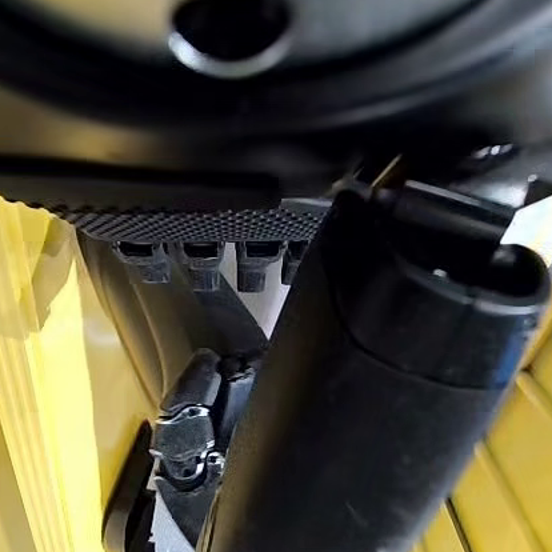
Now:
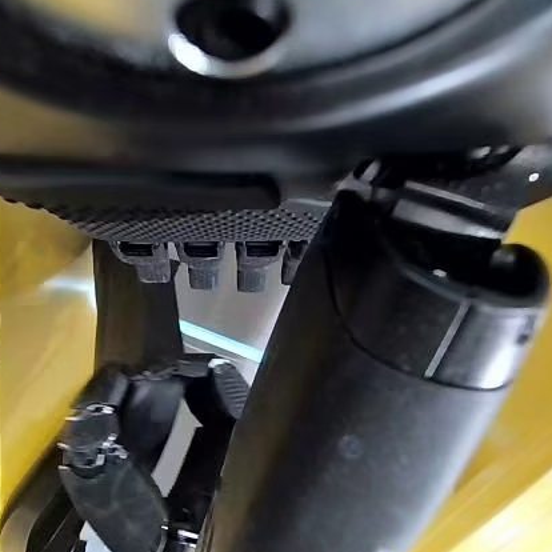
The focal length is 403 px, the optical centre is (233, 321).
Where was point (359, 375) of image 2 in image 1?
on the gripper
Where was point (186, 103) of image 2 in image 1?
on the gripper
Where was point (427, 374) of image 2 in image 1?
on the gripper
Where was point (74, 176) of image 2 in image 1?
on the gripper
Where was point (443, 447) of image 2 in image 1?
on the gripper
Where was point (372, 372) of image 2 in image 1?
on the gripper
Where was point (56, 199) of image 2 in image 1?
on the gripper
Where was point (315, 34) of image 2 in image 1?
on the gripper
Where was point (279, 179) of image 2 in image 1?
on the gripper
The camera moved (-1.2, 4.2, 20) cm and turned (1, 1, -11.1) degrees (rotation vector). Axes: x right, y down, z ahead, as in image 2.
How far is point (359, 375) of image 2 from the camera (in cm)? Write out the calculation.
Match in image 1: it moves with the camera, so can't triangulate
Estimated depth ≈ 6.4 cm
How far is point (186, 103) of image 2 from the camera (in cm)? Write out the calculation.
Match in image 1: it moves with the camera, so can't triangulate
Estimated depth ≈ 5.0 cm
